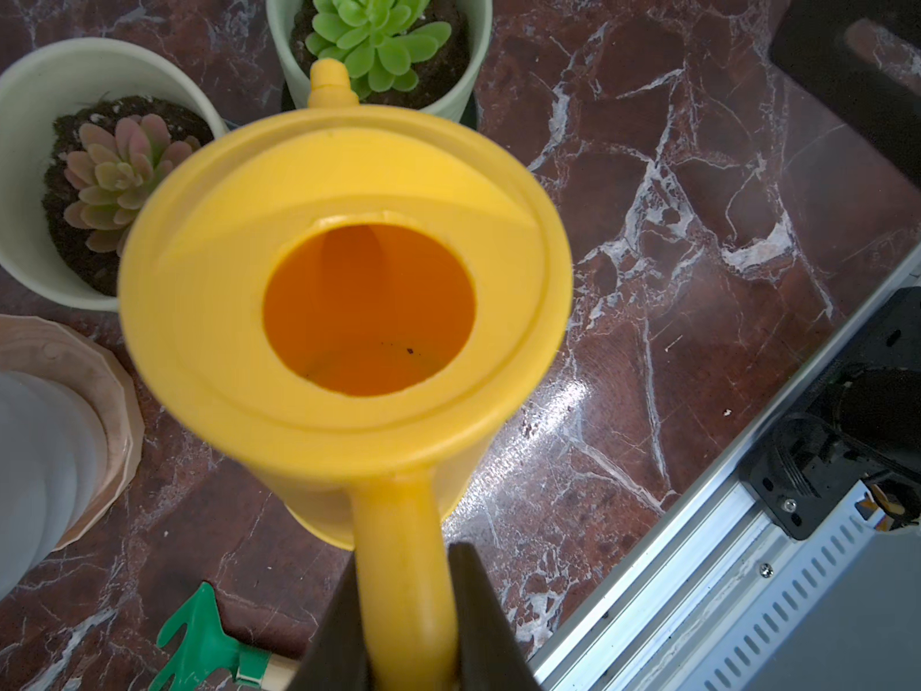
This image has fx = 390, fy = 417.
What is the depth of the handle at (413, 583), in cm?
5.9
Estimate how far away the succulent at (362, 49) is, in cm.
18.7
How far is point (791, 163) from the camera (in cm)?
30.1
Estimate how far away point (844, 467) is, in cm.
29.2
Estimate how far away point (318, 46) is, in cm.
18.7
